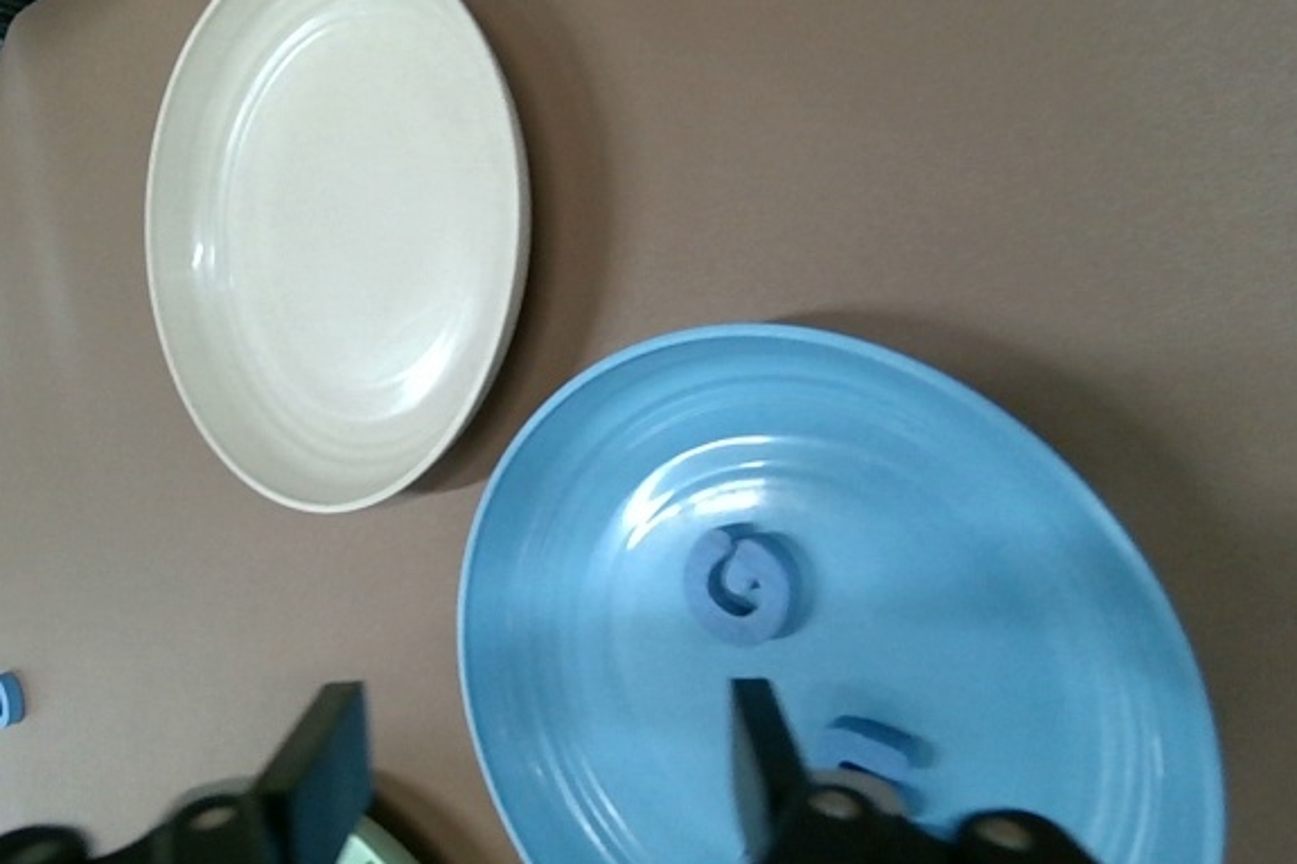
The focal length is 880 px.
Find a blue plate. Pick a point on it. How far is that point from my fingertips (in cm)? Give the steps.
Where the fingertips would meet: pixel (548, 711), depth ~ 16.4 cm
Blue plate: pixel (977, 614), depth ~ 20.7 cm
Ahead = object depth - fingertip depth = 20.7 - 16.4 = 4.3 cm
Right of the fingertips ~ 10.0 cm
Down from the fingertips ~ -0.7 cm
Distance = sqrt(ahead**2 + right**2 + down**2) = sqrt(4.3**2 + 10.0**2 + (-0.7)**2) = 10.9 cm
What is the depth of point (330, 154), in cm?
32.2
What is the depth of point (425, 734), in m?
0.327
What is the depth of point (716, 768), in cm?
25.1
